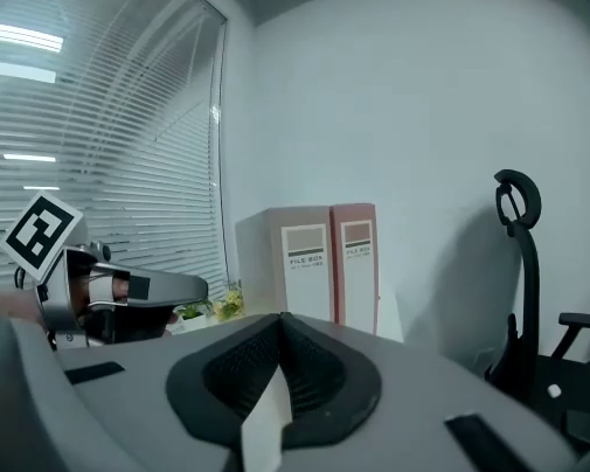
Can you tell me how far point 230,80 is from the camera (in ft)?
2.195

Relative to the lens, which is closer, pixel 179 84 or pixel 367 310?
pixel 367 310

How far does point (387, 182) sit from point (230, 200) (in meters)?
0.655

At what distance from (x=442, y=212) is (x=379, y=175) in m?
0.298

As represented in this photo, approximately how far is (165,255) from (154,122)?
0.446 metres

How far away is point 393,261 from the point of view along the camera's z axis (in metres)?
0.701

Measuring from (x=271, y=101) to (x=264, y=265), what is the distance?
104.4cm

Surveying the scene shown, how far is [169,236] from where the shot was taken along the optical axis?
0.492m

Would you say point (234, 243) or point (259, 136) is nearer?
point (234, 243)

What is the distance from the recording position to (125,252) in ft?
1.177

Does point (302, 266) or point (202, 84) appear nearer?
point (302, 266)

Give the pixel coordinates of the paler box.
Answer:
(303,259)

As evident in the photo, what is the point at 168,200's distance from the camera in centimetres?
49.0

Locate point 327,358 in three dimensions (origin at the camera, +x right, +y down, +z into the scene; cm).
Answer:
(1.4, 5.1, 6.6)

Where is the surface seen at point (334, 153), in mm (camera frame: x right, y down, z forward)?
(184, -371, 749)

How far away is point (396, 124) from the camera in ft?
2.059

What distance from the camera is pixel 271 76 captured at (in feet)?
2.684

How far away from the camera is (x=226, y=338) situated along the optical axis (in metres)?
0.074
